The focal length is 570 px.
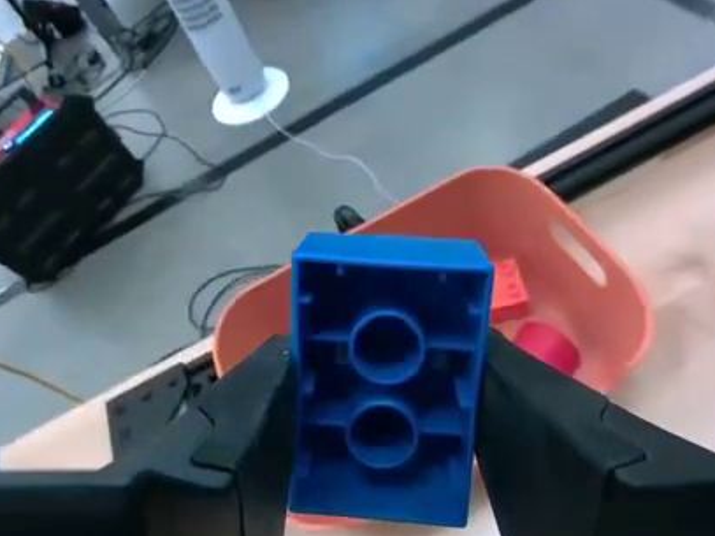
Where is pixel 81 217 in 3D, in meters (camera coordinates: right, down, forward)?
(-0.894, -0.165, 1.785)

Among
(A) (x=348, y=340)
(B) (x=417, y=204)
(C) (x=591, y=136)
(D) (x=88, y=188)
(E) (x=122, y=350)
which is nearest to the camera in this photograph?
(A) (x=348, y=340)

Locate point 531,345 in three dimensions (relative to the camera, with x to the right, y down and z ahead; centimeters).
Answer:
(9.4, 4.2, 31.7)

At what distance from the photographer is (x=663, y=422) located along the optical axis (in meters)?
0.307

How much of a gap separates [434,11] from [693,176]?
72.59 inches

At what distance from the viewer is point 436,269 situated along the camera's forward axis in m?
0.088

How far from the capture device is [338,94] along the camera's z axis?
1.910 m

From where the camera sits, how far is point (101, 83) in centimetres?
244.9

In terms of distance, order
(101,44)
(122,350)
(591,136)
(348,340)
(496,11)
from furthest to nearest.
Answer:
(101,44), (496,11), (122,350), (591,136), (348,340)

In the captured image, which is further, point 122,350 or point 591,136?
point 122,350

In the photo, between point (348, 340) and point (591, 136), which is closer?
point (348, 340)

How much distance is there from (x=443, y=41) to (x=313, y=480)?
6.576 ft

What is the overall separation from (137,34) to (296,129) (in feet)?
4.012

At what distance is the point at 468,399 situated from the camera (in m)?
0.094

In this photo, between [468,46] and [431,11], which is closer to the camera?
[468,46]

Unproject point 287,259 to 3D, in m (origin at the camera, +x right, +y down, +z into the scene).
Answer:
(-0.197, -0.025, 1.567)

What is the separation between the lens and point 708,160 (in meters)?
0.389

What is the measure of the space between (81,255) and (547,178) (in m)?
1.770

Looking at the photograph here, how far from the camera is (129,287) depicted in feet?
5.514

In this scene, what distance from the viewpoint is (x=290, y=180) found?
1737 millimetres

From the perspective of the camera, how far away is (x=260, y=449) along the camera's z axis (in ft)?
0.224

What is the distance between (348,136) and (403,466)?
1740 millimetres

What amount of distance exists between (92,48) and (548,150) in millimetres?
2231
